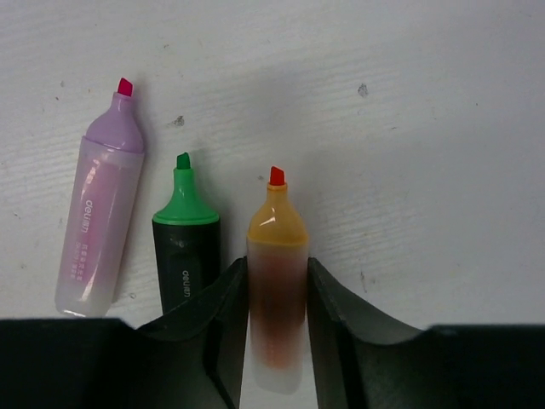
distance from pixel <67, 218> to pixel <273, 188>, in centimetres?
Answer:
8.8
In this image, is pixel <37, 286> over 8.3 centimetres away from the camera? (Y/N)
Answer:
Y.
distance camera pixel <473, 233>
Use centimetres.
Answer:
15.2
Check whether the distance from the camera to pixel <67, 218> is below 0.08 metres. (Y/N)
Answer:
N.
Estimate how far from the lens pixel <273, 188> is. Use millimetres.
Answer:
126
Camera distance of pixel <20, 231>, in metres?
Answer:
0.148
